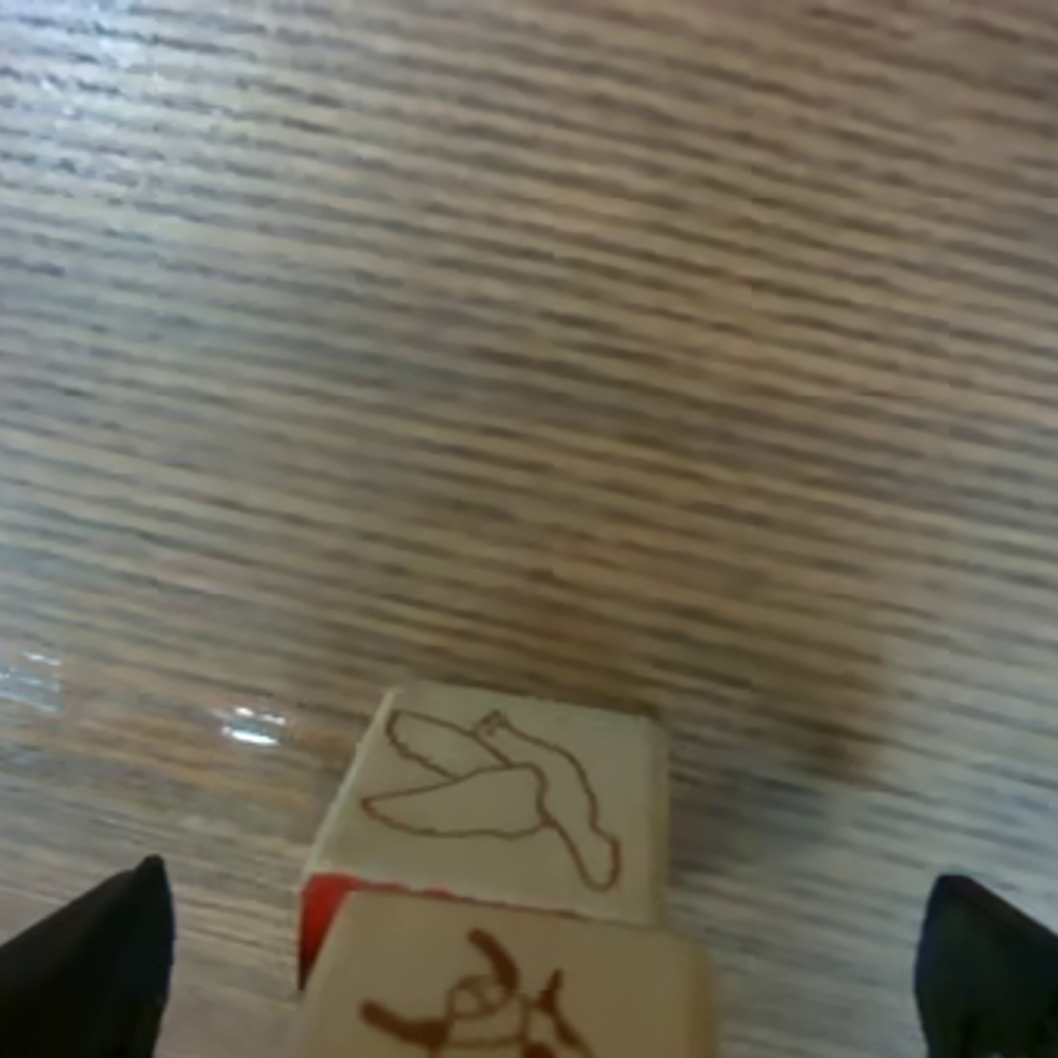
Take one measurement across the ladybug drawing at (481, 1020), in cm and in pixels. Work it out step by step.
Real span ≈ 1.4 cm
Edge pixels: (366, 1020), (567, 1020)
Apparent span = 567 - 366 = 201 px
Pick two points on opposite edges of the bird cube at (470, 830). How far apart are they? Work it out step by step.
Real span ≈ 2.9 cm
Edge pixels: (323, 830), (663, 830)
Apparent span = 663 - 323 = 340 px
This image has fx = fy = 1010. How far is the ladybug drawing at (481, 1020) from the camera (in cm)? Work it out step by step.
Depth = focal length · real span / apparent span = 1010 · 1.4 / 201 = 7.0 cm
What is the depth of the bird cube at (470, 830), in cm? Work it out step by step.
Depth = focal length · real span / apparent span = 1010 · 2.9 / 340 = 8.6 cm
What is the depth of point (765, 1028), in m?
0.12
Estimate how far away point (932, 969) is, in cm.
9.1
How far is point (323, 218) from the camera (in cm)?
8.9
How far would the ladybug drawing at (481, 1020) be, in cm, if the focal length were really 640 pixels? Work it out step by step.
Depth = focal length · real span / apparent span = 640 · 1.4 / 201 = 4.5 cm
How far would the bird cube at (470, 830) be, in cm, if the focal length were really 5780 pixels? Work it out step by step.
Depth = focal length · real span / apparent span = 5780 · 2.9 / 340 = 49.3 cm
